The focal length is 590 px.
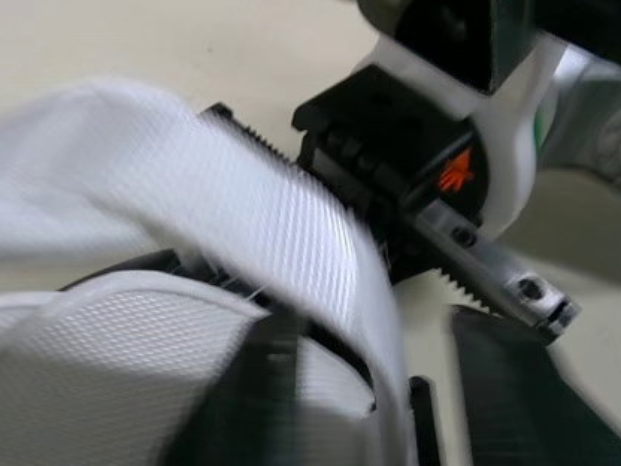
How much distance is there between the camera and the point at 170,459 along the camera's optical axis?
0.07 meters

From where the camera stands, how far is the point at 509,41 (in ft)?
0.37

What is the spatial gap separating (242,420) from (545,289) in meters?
0.09

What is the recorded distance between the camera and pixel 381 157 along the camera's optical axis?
0.447 feet

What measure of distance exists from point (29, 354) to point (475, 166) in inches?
4.38

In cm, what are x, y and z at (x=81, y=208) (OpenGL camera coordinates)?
(-3.3, 0.3, -8.6)

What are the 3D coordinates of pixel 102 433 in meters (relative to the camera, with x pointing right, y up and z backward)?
(-0.032, -0.031, -0.090)

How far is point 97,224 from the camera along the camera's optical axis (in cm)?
8.9

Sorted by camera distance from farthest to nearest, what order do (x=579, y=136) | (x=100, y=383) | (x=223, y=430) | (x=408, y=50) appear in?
(x=579, y=136)
(x=408, y=50)
(x=100, y=383)
(x=223, y=430)

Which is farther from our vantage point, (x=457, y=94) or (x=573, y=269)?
(x=573, y=269)

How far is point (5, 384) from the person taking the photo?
94 mm

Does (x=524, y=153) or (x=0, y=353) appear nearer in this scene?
(x=0, y=353)

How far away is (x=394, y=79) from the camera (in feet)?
0.49

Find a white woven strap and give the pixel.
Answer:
(291, 235)

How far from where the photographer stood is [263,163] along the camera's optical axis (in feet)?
0.32

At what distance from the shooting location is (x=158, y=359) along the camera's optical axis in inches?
3.79

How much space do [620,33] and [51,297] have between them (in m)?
0.11
